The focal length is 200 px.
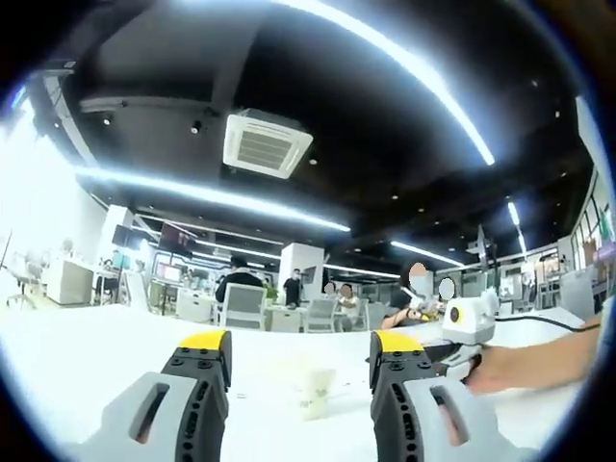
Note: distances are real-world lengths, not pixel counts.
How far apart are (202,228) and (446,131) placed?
6.010 meters

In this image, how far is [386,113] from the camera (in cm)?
179.7

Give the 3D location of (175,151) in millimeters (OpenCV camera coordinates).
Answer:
(-2187, -1484, 2687)

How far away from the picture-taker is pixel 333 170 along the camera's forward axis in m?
2.899

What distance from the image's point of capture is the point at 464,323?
0.184 m

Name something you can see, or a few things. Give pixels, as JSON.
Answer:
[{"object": "washed-out cup", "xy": [318, 387]}]

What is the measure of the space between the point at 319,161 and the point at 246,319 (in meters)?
2.297

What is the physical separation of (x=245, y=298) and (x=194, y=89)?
2.583 m

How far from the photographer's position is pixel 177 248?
2569mm

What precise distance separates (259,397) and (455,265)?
6.249 m

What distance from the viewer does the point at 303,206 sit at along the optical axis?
4029 millimetres

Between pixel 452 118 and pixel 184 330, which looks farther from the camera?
pixel 452 118

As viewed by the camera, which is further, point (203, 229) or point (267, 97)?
point (203, 229)

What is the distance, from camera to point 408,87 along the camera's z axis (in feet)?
4.597

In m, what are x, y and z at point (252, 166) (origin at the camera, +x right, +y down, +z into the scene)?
(-0.745, -1.022, 2.671)

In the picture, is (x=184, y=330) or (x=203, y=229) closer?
(x=184, y=330)

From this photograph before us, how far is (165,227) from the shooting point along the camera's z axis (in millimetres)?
2358

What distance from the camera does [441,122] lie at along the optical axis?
1659mm
